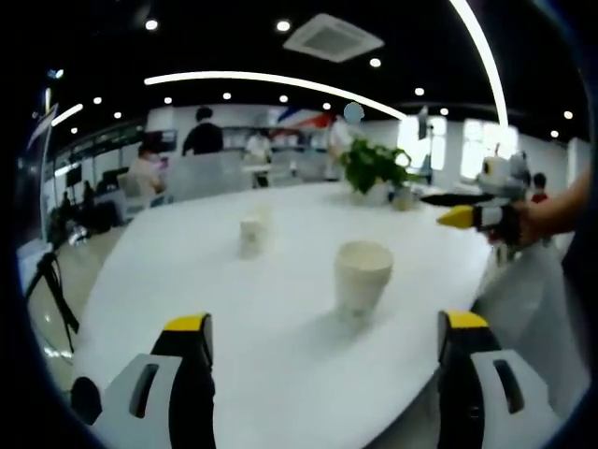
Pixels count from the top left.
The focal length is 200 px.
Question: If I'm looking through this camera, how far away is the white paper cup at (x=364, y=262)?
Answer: 22.9 cm.

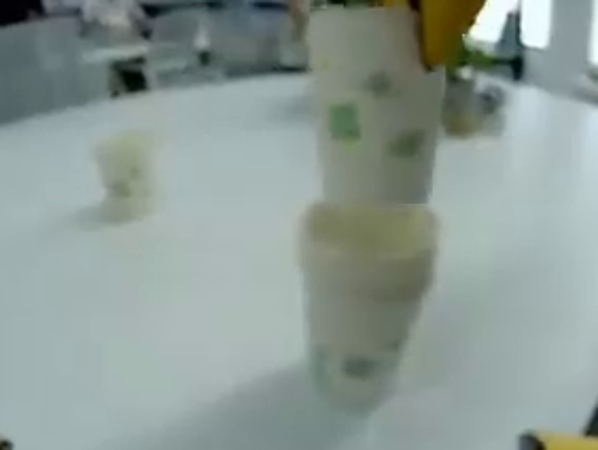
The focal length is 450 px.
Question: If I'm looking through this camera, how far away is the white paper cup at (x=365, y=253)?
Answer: 19.9 cm.

